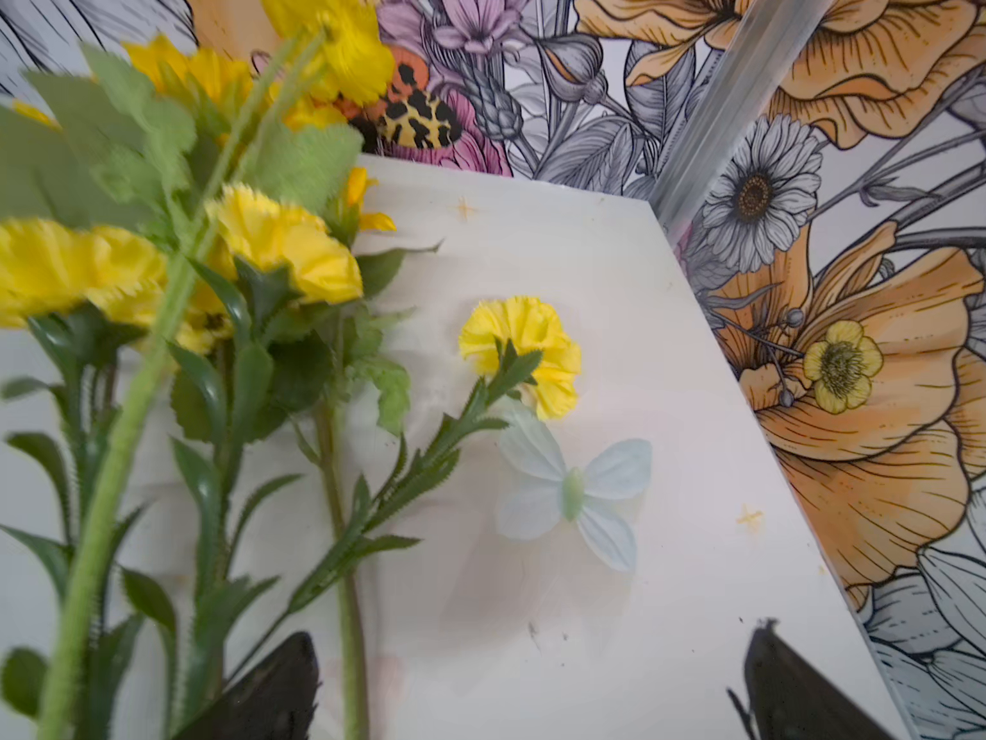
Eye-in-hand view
For the jaws to point directly at the stem located at [50, 739], the camera frame direction is down.
To line the gripper up with the stem located at [50, 739], it needs to move 0.134 m left.
